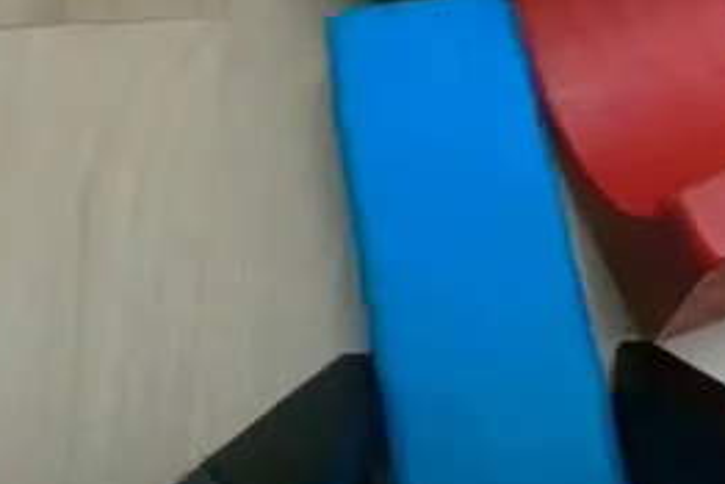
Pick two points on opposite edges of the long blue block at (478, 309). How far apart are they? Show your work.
True size ≈ 2.3 cm
Endpoints: (372, 329), (582, 291)
Size in pixels = √((582 − 372)² + (329 − 291)²) = 213 px
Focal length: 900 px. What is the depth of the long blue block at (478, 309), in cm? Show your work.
Distance = focal length × true size / size in pixels = 900 × 2.3 / 213 = 9.7 cm
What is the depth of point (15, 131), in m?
0.128
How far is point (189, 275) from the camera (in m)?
0.118
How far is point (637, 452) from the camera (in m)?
0.097
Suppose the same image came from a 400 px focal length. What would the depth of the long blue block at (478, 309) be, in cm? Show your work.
Distance = focal length × true size / size in pixels = 400 × 2.3 / 213 = 4.3 cm
